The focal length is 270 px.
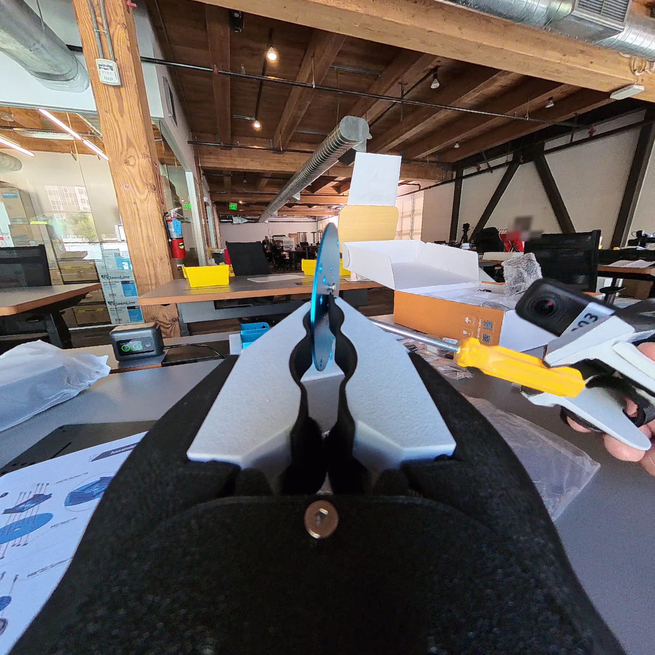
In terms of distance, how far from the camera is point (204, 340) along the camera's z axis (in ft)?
2.06

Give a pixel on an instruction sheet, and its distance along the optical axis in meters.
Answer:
[39, 514], 0.215 meters

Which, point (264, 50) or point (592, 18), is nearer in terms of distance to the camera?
point (592, 18)

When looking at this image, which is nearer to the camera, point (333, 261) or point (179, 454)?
point (179, 454)

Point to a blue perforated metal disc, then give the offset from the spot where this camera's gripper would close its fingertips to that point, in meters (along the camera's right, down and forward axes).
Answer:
(324, 283), offset (-0.001, -0.007, -0.019)

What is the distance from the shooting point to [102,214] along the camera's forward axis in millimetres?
3353

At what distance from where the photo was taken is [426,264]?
101.8 centimetres

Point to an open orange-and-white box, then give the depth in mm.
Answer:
(443, 301), 569 mm

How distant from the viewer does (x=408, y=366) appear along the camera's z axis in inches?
3.55

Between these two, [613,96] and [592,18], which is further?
[613,96]

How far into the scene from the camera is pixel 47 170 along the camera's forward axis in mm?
3114

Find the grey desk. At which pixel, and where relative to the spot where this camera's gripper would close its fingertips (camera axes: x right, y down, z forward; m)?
[602, 531], offset (0.196, 0.160, 0.043)

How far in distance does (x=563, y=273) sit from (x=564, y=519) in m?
2.44

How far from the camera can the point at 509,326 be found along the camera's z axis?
477mm

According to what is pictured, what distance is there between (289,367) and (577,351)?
0.16 meters

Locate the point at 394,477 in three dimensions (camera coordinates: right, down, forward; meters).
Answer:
(0.014, 0.032, 0.059)

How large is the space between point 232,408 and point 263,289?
127.9 cm

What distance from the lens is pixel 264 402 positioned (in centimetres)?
7.7

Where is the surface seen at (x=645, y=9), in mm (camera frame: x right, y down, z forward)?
(3543, -3543, 3057)

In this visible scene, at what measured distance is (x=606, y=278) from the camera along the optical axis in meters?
3.50

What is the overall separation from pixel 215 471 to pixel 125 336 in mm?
558
